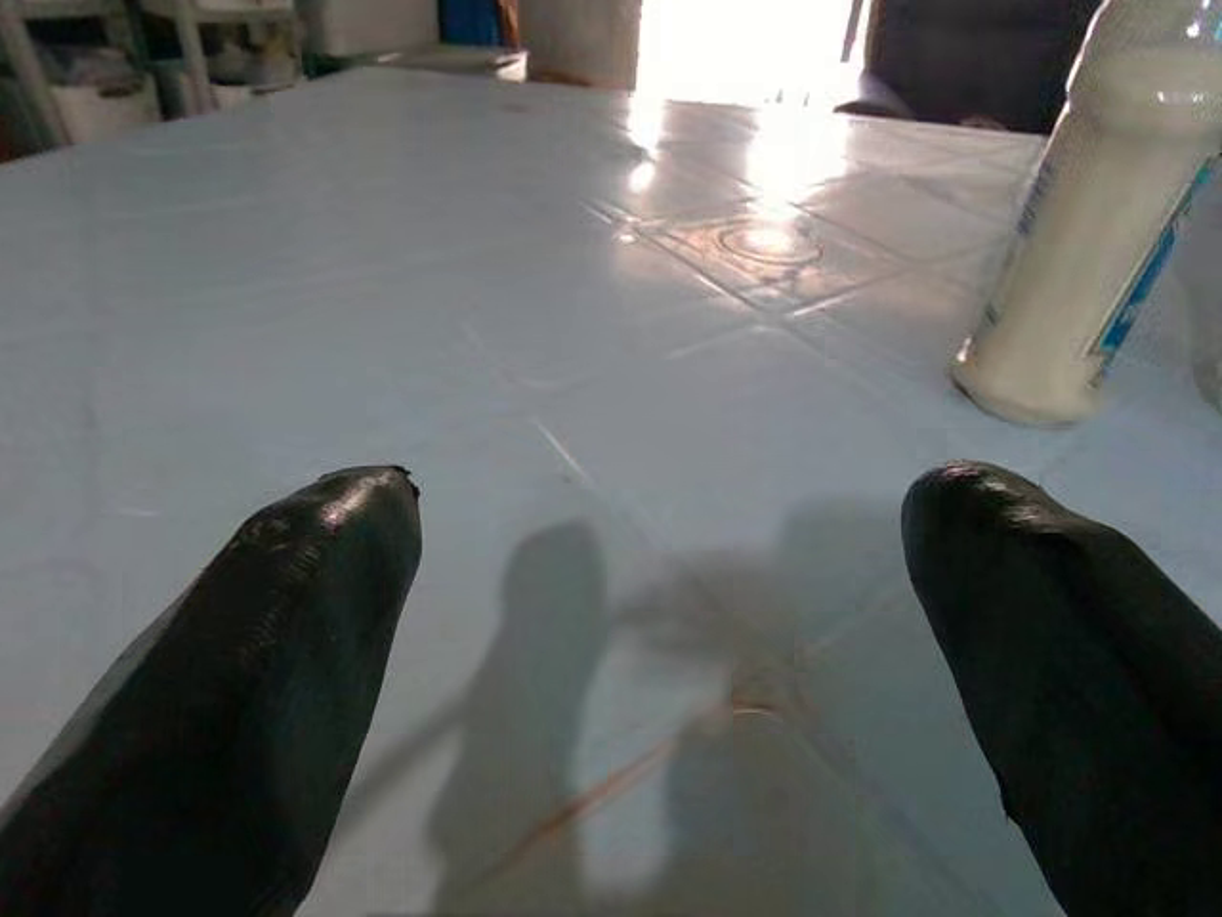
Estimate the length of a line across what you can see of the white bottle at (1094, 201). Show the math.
Physical size ≈ 4.1 cm
Opposite edges: (1033, 177), (1174, 234)
Apparent size = √((1174 − 1033)² + (234 − 177)²) = 152 px
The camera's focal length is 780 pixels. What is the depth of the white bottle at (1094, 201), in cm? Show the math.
Distance from the camera = focal length × physical size / apparent size = 780 × 4.1 / 152 = 21.0 cm
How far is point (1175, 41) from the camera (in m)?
0.191
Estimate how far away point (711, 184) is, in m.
0.470
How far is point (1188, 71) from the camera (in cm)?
19.1
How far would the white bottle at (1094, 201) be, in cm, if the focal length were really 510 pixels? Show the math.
Distance from the camera = focal length × physical size / apparent size = 510 × 4.1 / 152 = 13.8 cm
